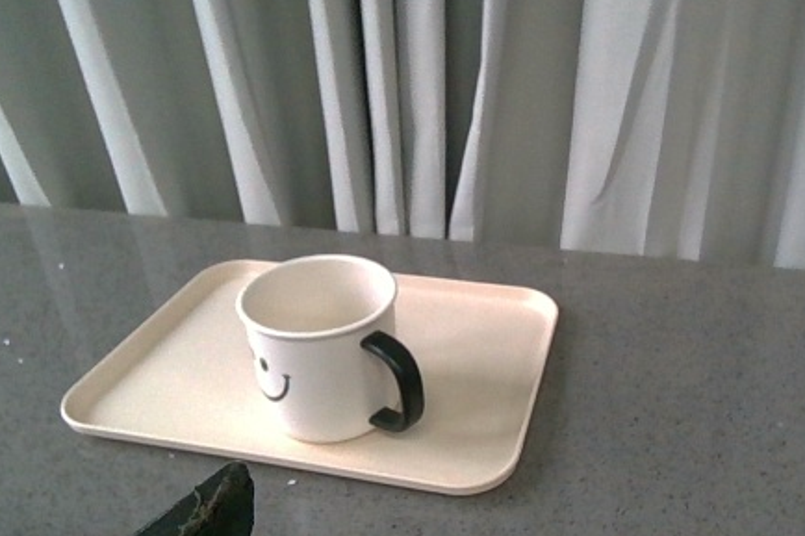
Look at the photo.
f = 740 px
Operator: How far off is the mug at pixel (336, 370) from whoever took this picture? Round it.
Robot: The camera is 42 centimetres from the mug at pixel (336, 370).
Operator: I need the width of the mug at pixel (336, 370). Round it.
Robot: Somewhere near 8 centimetres.
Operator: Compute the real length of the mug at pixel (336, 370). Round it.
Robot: I'd say 12 centimetres.
